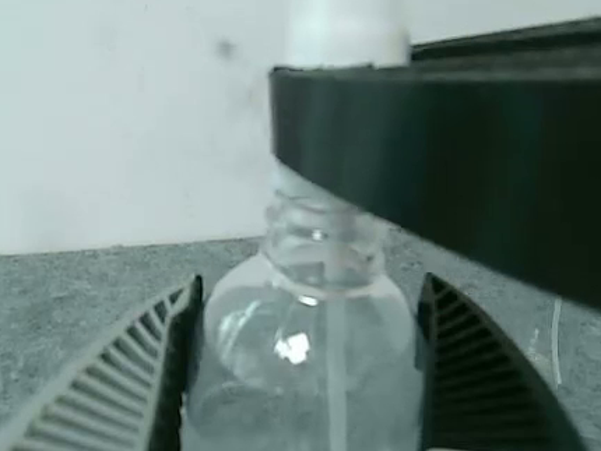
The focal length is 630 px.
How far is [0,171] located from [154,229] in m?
0.109

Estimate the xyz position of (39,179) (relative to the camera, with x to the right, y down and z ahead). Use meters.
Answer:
(-0.174, -0.031, 0.417)

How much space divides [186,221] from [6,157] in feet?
0.420

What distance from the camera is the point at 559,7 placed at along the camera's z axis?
43.7cm

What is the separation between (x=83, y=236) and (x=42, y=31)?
146 mm

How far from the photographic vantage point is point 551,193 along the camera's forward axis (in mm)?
57

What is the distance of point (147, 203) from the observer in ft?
1.457

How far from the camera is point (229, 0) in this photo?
0.379 metres

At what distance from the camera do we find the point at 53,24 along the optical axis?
14.35 inches

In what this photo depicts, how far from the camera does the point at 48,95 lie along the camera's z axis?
38.7 cm

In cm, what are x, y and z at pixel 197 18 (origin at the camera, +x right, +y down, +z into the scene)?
(-6.3, -12.8, 38.1)

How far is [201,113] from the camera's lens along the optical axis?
41.8 cm

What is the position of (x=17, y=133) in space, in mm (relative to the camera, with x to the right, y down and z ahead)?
(-181, -59, 397)

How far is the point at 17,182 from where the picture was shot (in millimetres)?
413

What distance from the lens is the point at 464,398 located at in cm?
8.6
